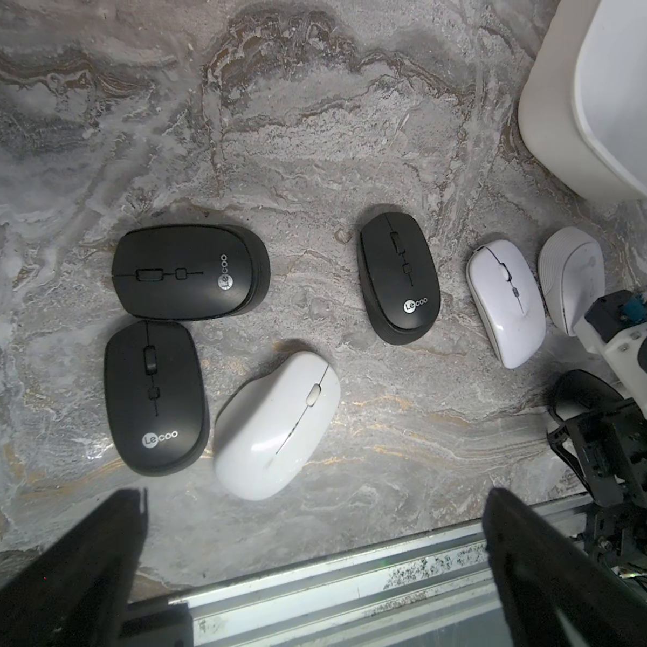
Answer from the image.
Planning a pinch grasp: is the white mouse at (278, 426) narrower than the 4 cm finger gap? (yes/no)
no
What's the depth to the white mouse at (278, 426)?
9.7 in
